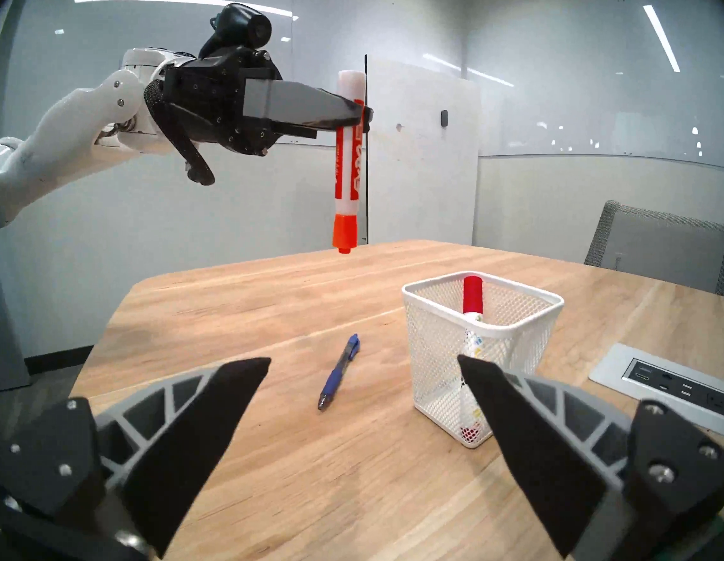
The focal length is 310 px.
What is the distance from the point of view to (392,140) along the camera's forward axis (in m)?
2.121

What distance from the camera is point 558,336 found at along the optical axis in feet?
1.284

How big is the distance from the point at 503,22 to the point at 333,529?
11.223 feet

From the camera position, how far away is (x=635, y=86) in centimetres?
163.9

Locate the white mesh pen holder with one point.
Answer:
(483, 350)

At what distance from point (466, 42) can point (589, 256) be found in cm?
274.2

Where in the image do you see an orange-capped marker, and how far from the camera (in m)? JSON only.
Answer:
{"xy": [348, 166], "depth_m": 0.201}

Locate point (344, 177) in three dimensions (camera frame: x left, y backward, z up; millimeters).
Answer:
(11, -203, 69)

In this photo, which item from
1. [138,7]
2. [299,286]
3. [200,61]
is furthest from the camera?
[138,7]

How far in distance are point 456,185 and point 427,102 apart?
716mm

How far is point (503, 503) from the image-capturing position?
17.5 cm

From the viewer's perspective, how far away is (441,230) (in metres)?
2.625

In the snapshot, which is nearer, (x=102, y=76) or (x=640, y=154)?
(x=102, y=76)

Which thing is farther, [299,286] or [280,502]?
[299,286]

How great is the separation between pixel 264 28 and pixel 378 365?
330 mm

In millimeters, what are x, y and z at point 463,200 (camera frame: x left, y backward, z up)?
(-901, -2687, 711)

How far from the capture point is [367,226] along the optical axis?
2.205m

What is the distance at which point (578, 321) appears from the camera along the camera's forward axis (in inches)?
17.01

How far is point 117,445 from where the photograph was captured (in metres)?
0.060
